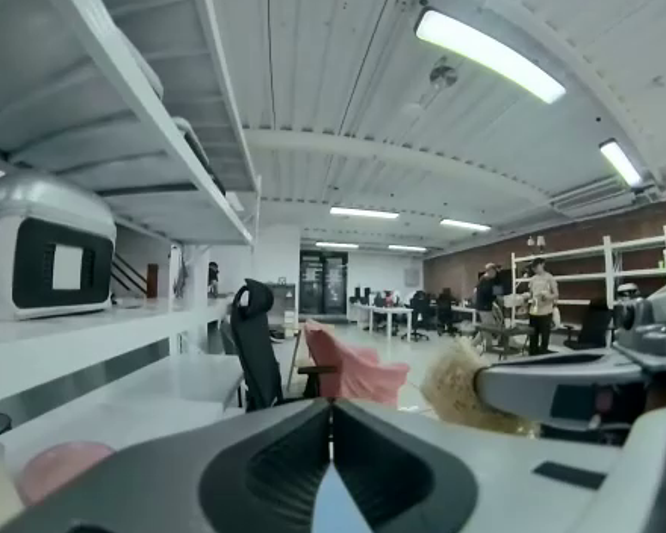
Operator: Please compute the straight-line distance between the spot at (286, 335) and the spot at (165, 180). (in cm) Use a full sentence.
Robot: Taking depth into account, the spot at (286, 335) and the spot at (165, 180) are 463 centimeters apart.
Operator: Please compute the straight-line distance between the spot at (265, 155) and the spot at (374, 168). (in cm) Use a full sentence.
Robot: Taking depth into account, the spot at (265, 155) and the spot at (374, 168) are 154 centimeters apart.
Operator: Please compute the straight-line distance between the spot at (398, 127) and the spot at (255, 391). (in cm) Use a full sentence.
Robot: Taking depth into account, the spot at (398, 127) and the spot at (255, 391) are 277 centimeters apart.
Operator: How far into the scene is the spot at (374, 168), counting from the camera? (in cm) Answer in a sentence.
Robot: The distance between the camera and the spot at (374, 168) comes out to 324 centimeters.
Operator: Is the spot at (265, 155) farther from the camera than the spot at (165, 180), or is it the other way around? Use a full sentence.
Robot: Of the spot at (265, 155) and the spot at (165, 180), the camera is farther from the spot at (265, 155).
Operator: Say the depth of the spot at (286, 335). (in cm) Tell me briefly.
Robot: The spot at (286, 335) sits 488 centimeters from the camera.
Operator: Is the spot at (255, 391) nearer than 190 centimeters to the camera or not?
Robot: Yes
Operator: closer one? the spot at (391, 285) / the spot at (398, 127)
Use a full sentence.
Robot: For the spot at (391, 285) versus the spot at (398, 127), closer to the camera is the spot at (398, 127).
